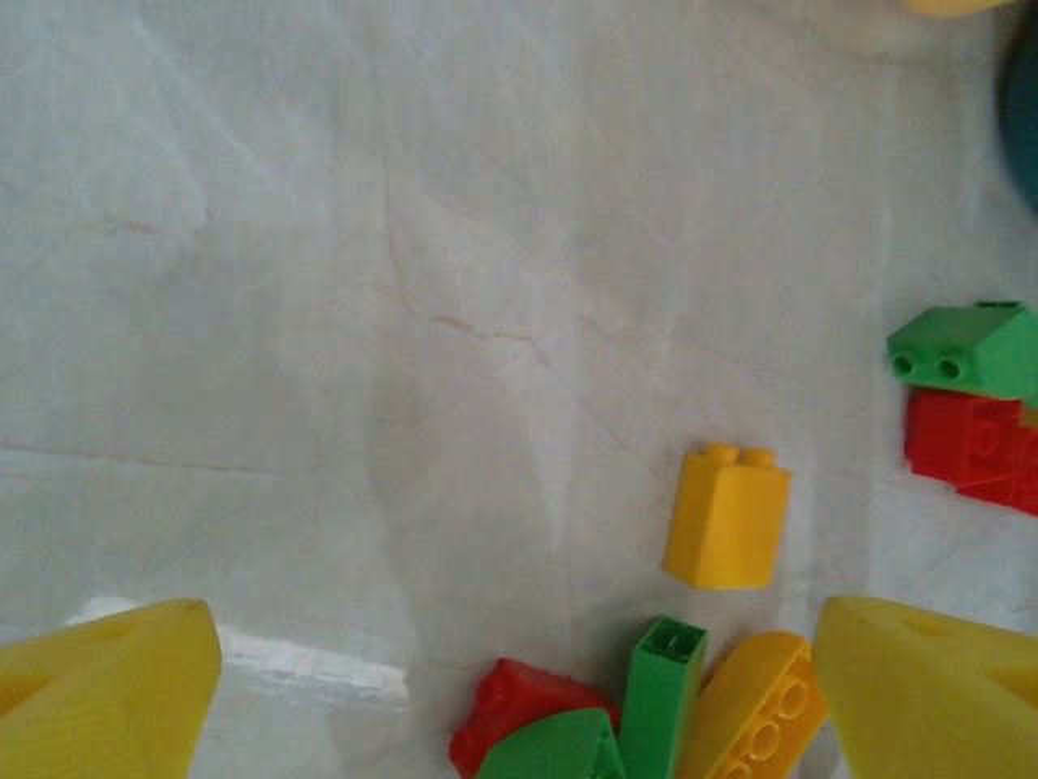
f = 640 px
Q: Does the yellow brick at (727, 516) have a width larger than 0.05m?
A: no
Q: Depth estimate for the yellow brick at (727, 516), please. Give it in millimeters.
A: 189mm
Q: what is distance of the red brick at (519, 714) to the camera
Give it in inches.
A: 6.6in
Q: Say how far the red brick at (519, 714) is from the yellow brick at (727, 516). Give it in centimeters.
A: 8.2cm
